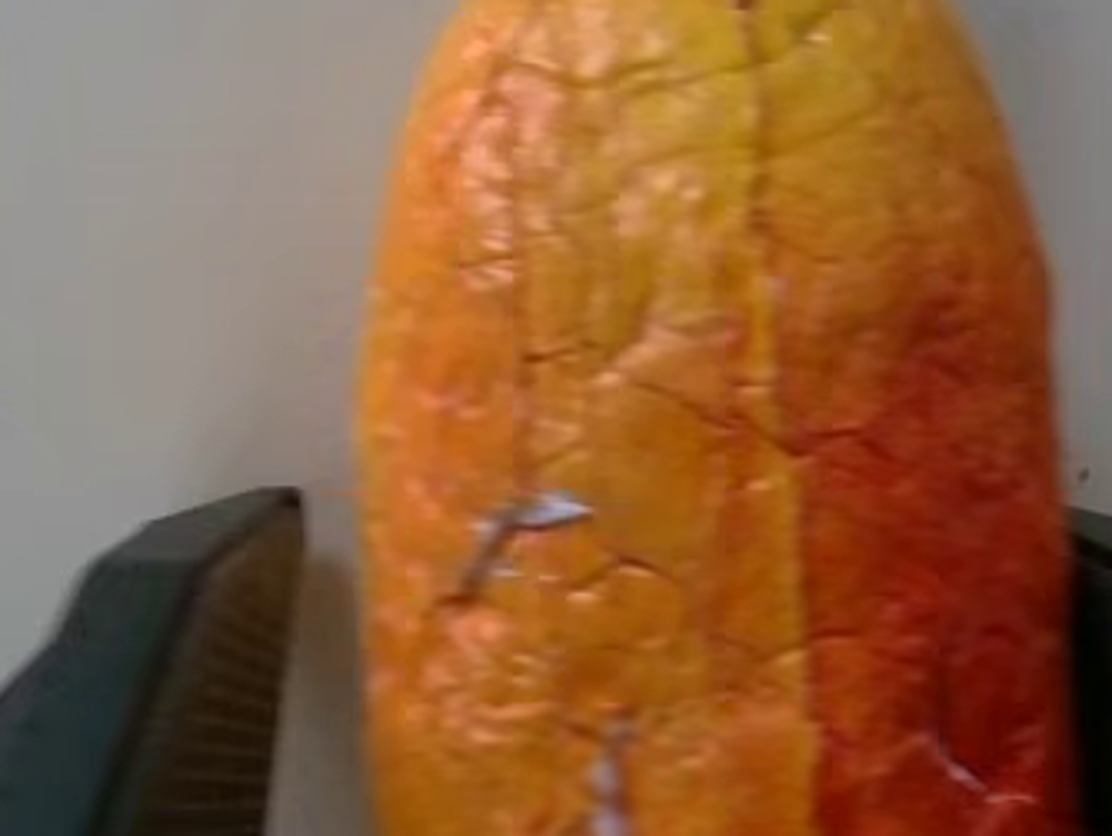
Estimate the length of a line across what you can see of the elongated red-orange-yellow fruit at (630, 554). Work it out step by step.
Physical span ≈ 4.1 cm
Edge pixels: (367, 568), (1062, 532)
Apparent span = √((1062 - 367)² + (568 - 532)²) = 696 px
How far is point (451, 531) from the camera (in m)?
0.074
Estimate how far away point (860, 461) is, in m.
0.070
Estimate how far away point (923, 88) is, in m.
0.079
